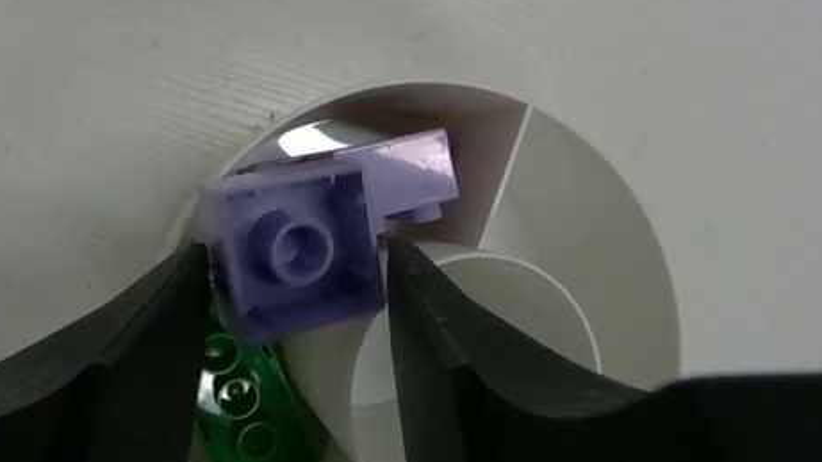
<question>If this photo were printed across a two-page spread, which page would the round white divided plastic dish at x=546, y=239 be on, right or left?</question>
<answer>Right.</answer>
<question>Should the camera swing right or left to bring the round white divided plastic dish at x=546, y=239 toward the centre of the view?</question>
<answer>Right.</answer>
